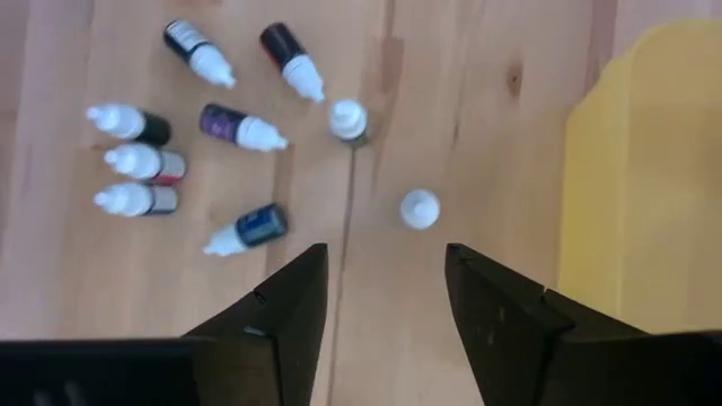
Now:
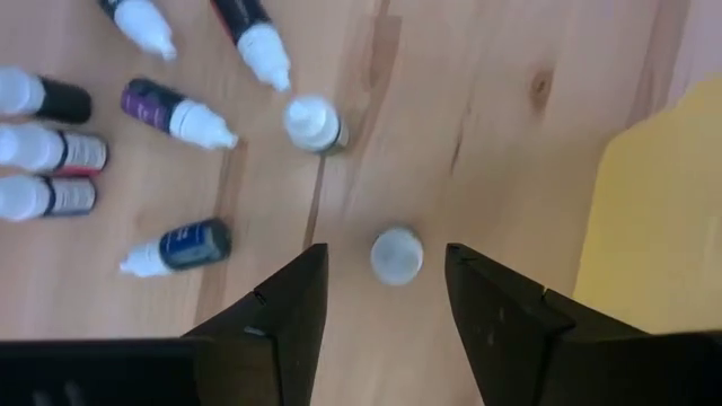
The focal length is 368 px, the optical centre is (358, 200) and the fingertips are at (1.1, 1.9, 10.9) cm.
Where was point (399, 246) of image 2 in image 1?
[422, 196]
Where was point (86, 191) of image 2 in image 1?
[171, 195]
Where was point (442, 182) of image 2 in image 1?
[447, 159]
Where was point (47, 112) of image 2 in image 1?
[145, 135]
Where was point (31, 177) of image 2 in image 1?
[140, 184]
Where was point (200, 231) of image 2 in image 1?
[266, 213]
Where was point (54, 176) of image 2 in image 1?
[154, 183]
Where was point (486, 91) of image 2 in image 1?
[473, 86]
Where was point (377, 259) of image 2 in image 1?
[405, 209]
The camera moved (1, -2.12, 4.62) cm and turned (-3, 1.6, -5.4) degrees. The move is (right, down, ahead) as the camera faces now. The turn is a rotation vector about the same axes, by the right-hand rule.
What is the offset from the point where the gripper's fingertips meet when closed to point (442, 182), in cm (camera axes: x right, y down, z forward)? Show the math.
In image 1: (447, 159)
Lens distortion: small
Without the rotation = (447, 159) rotated by (3, -1.6, 5.4) degrees = (441, 148)
Disparity in y = 148 - 182 = -34 px
Pixels from centre = 148 - 200 = -52 px
Depth = (focal length * move down - pixels from centre * move ahead) / disparity = (368 * (-2.12) - (-52) * 4.62) / (-34) = (-780.16 - (-240.24)) / (-34) = -539.92 / (-34) = 15.9 cm
Right of the camera = (x - centre x) * depth / focal length = (442 - 358) * 15.9 / 368 = 3.6 cm
Down from the camera = (y - centre y) * depth / focal length = (182 - 200) * 15.9 / 368 = -0.8 cm
Offset = (right, down, depth) - fingertips = (3.6, -0.8, 15.9) - (1.1, 1.9, 10.9) = (2.5, -2.7, 5.0) cm
Between the fingers? no
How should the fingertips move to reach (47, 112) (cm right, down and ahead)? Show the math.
In image 1: (145, 135)
Lens distortion: small
Without the rotation = (145, 135) rotated by (3, -1.6, 5.4) degrees = (137, 93)
Disparity in x = 137 - 47 = 90 px
Pixels from centre = 137 - 358 = -221 px
Depth = (focal length * move right - pixels from centre * move ahead) / disparity = (368 * 1 - (-221) * 4.62) / 90 = (368 - (-1021.02)) / 90 = 1389.02 / 90 = 15.4 cm
Right of the camera ~ -13.2 cm
Down from the camera ~ -3.8 cm
Offset = (right, down, depth) - fingertips = (-13.2, -3.8, 15.4) - (1.1, 1.9, 10.9) = (-14.3, -5.7, 4.5) cm
Between the fingers? no
